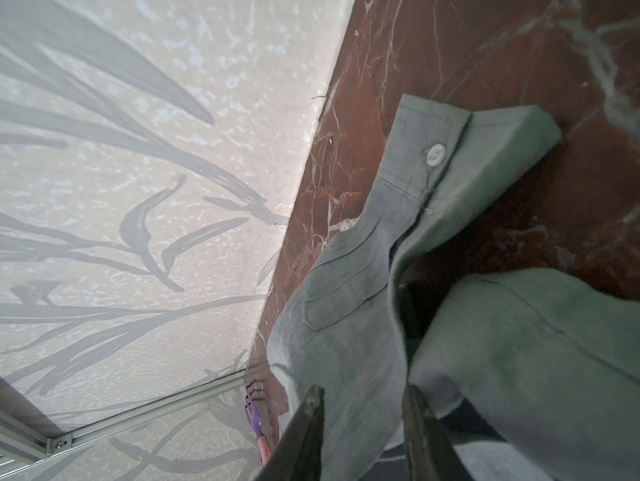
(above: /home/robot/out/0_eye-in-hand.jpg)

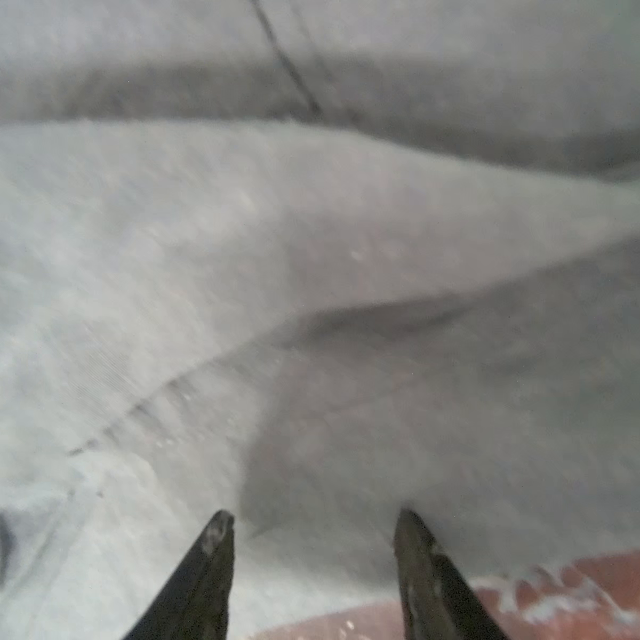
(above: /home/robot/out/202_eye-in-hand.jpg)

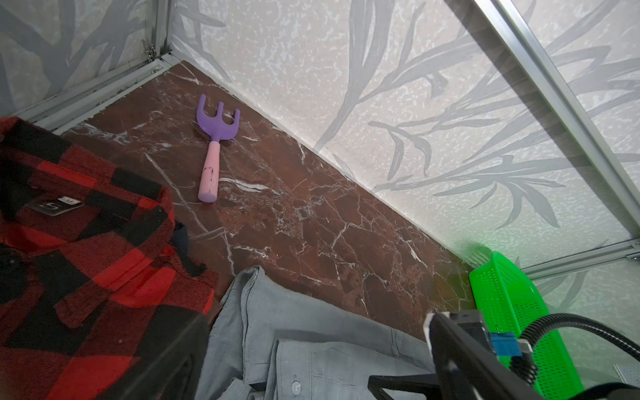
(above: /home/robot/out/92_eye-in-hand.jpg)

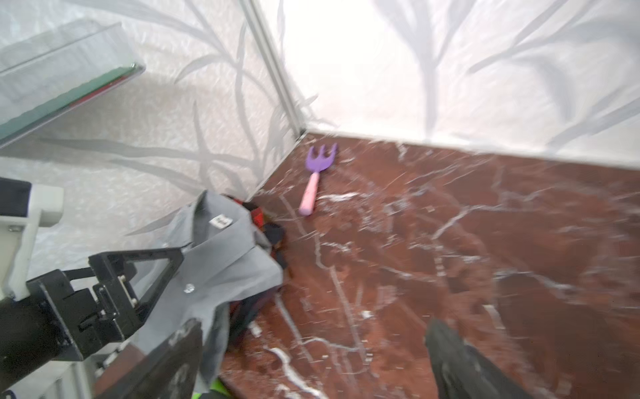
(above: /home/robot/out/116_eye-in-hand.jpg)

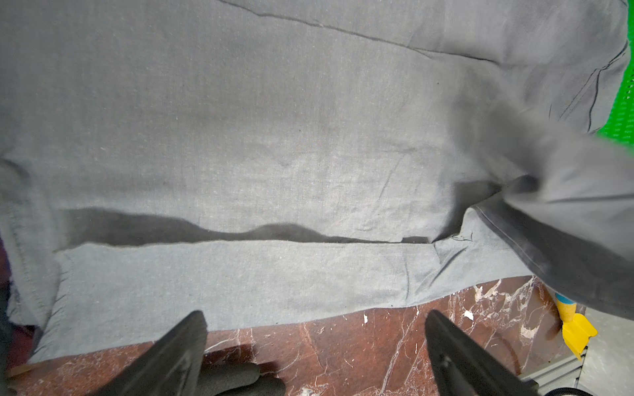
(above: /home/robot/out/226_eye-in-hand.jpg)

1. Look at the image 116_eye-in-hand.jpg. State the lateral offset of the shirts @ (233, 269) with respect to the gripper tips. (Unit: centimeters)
10.8 cm left
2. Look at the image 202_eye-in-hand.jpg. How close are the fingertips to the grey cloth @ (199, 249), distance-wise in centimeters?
7.2 cm
